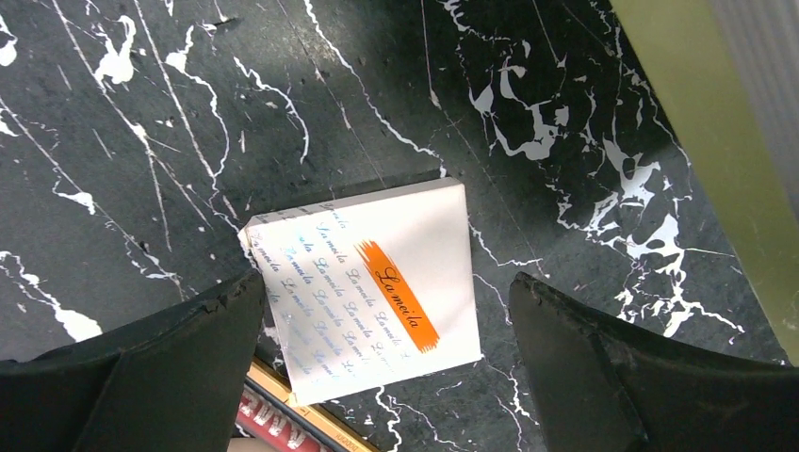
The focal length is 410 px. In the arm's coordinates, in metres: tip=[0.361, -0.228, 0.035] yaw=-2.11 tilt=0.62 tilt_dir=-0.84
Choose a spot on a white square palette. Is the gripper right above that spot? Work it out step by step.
White square palette: at (363, 282)
Where the gripper would land: (384, 276)
Offset right in the picture ≈ -0.008 m
Offset up in the picture ≈ -0.002 m
Picture right, in the arm's axes = (cos(yaw), sin(yaw)) = (cos(-2.11), sin(-2.11)) = (-0.513, -0.858)
Picture up, in the arm's axes = (-sin(yaw), cos(yaw)) = (0.858, -0.513)
Move = offset right × picture right + offset up × picture up = -0.008 × (-0.513, -0.858) + (-0.002) × (0.858, -0.513) = (0.002, 0.008) m
Goal = tip + move = (0.361, -0.228) + (0.002, 0.008) = (0.363, -0.220) m
Length of the move = √(0.002² + 0.008²) = 0.008 m
Lined up (within 0.02 m)? 0.008 < 0.02, so yes
